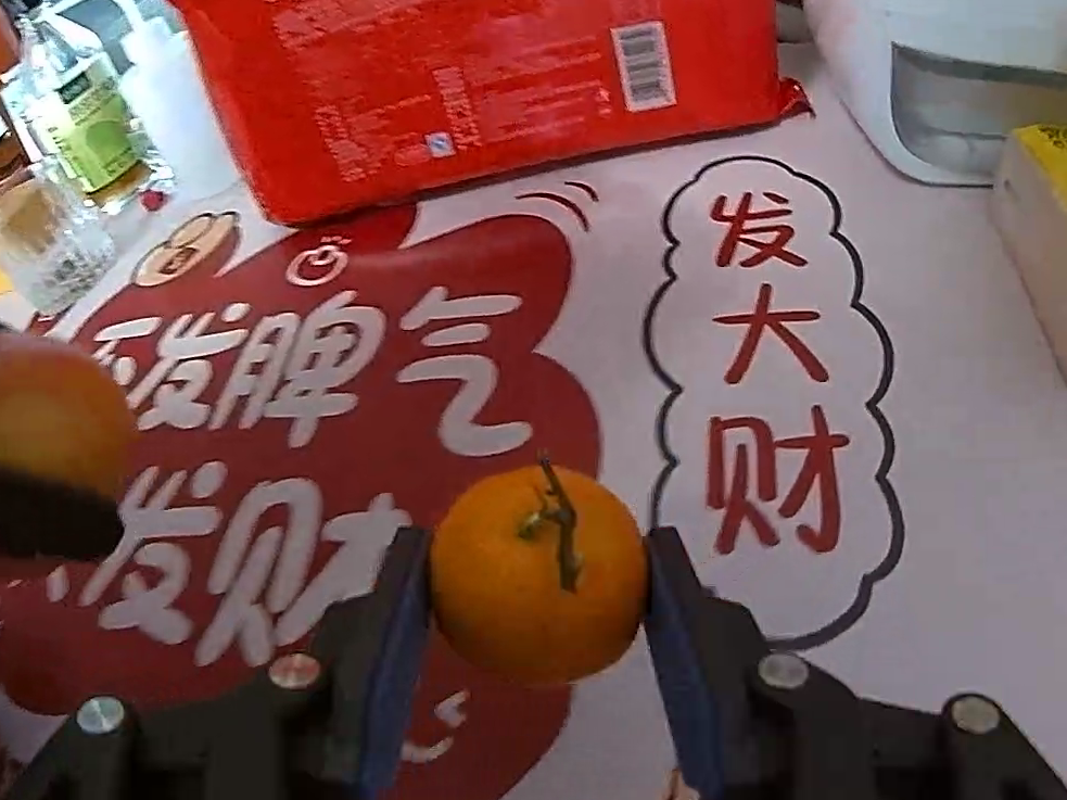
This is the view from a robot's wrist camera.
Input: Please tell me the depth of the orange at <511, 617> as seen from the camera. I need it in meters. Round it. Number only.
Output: 0.10
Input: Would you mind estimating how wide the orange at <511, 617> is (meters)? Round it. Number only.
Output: 0.04
